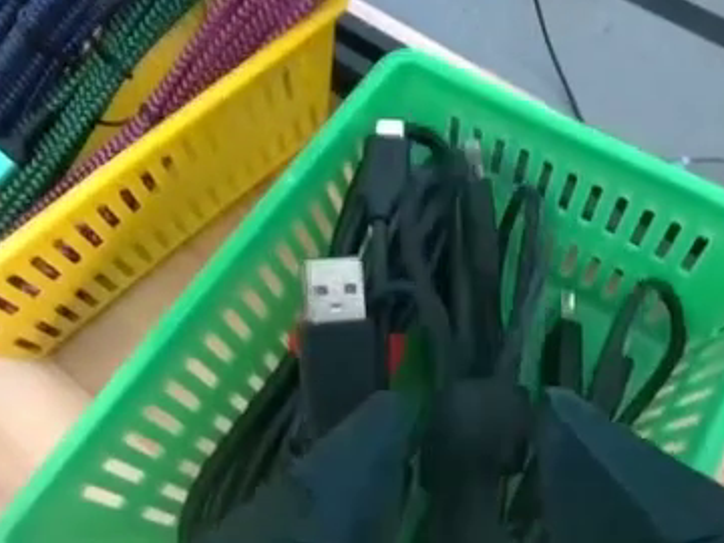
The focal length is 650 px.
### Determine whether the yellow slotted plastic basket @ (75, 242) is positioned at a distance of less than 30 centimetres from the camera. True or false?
true

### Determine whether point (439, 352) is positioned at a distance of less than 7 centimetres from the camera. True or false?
false

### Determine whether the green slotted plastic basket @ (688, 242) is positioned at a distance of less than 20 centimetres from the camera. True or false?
true

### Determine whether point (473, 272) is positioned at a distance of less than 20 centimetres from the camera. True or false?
true

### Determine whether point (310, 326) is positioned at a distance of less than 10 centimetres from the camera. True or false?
false

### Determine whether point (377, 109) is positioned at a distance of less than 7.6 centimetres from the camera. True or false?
false

